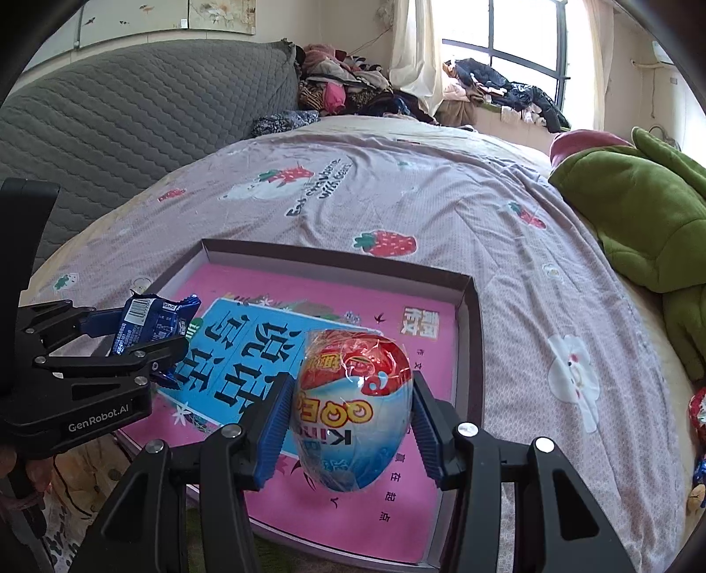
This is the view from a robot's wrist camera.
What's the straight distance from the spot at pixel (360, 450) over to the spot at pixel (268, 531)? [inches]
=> 3 inches
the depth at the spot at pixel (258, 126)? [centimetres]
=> 99 centimetres
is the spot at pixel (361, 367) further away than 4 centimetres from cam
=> Yes
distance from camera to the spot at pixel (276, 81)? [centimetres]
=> 104 centimetres
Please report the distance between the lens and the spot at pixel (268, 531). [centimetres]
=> 10 centimetres
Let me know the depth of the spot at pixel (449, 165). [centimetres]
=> 52 centimetres
